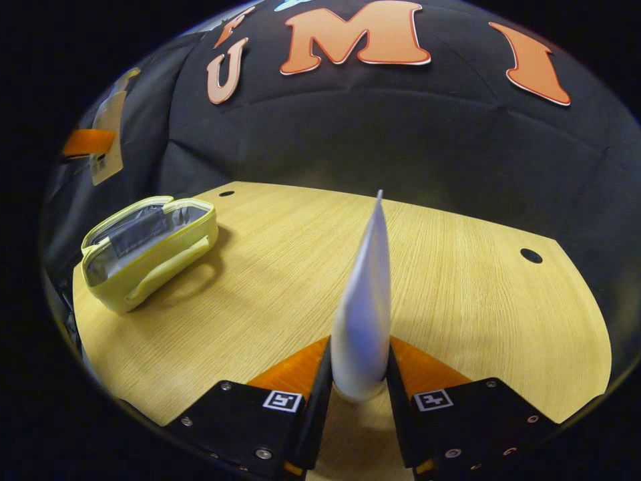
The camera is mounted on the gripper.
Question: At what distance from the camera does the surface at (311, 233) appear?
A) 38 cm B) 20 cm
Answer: A

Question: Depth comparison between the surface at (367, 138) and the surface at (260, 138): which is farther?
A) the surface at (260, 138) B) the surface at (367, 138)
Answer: A

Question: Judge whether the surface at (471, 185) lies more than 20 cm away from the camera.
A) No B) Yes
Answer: B

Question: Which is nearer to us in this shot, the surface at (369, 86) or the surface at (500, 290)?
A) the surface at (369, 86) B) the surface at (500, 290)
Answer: B

